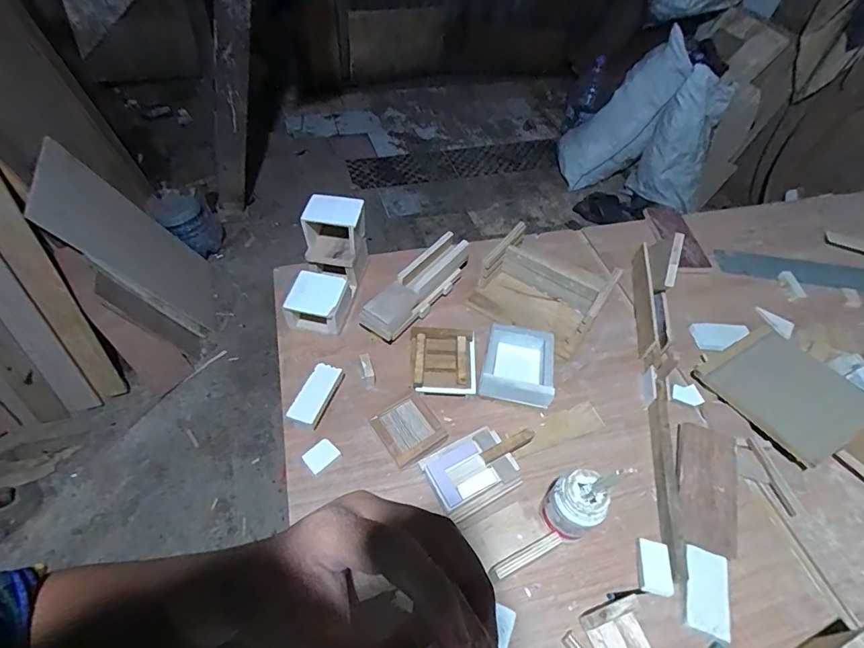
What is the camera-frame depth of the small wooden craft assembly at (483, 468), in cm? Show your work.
Edges: (432, 489), (534, 432)
Actual size across the view ≈ 19.8 cm
Size in pixels = √((534 − 432)² + (489 − 432)²) = 117 px
Focal length ≈ 460 px
Depth = focal length × actual size ÷ size in pixels = 460 × 19.8 ÷ 117 = 77.8 cm
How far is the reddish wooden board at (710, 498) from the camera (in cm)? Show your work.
Edges: (706, 428), (706, 550)
Actual size across the view ≈ 20.9 cm
Size in pixels = 550 − 428 = 122 px
Depth = focal length × actual size ÷ size in pixels = 460 × 20.9 ÷ 122 = 78.8 cm
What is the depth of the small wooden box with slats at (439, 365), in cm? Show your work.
Edges: (443, 328), (443, 395)
Actual size across the view ≈ 13.1 cm
Size in pixels = 395 − 328 = 67 px
Depth = focal length × actual size ÷ size in pixels = 460 × 13.1 ÷ 67 = 89.9 cm
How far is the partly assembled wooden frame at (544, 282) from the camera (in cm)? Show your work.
Edges: (487, 254), (596, 317)
Actual size across the view ≈ 27.8 cm
Size in pixels = √((596 − 487)² + (317 − 254)²) = 126 px
Depth = focal length × actual size ÷ size in pixels = 460 × 27.8 ÷ 126 = 101.5 cm
